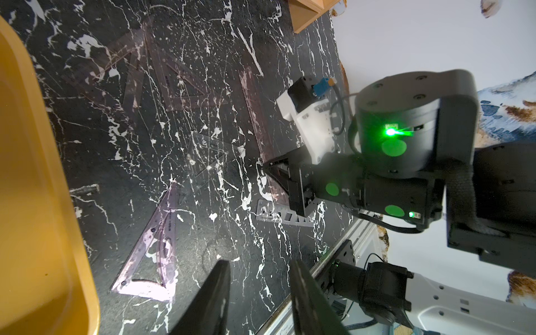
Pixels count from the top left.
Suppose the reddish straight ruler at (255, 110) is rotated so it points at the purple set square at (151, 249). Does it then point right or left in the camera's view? left
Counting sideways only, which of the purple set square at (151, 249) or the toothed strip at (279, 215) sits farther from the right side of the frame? the purple set square
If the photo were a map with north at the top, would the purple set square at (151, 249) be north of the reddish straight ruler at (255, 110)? no
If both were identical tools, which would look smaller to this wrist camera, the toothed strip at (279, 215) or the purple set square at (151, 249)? the toothed strip
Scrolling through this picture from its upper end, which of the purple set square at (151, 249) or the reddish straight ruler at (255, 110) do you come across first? the reddish straight ruler
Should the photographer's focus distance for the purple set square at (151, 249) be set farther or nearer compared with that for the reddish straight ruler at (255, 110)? nearer
